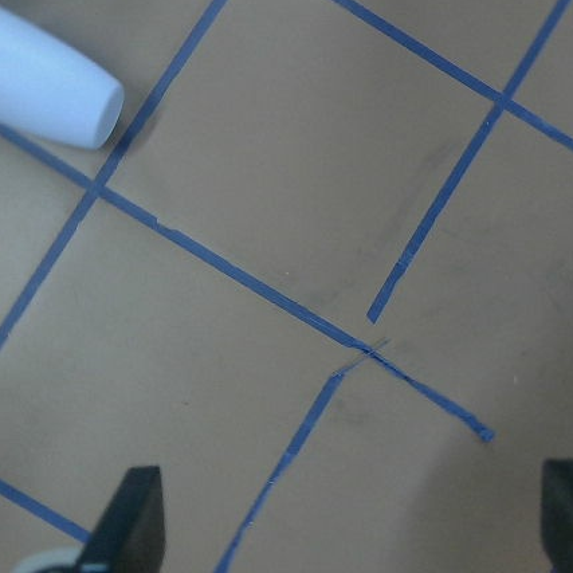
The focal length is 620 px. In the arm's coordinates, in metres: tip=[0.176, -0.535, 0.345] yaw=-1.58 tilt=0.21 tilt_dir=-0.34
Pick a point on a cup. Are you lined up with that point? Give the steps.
Cup: pixel (11, 73)
Going straight down, the gripper lands at: (292, 367)
Offset right in the picture ~ -0.194 m
Offset up in the picture ~ 0.212 m
Picture right, in the arm's axes = (cos(yaw), sin(yaw)) = (cos(-1.58), sin(-1.58)) = (-0.009, -1.000)
Picture up, in the arm's axes = (-sin(yaw), cos(yaw)) = (1.000, -0.009)
Move = offset right * picture right + offset up * picture up = -0.194 * (-0.009, -1.000) + 0.212 * (1.000, -0.009) = (0.214, 0.192) m
New position = tip + move = (0.176, -0.535) + (0.214, 0.192) = (0.390, -0.343) m
Distance to move = sqrt(0.214**2 + 0.192**2) = 0.288 m
Lined up (within 0.02 m)? 0.288 >= 0.02, so no
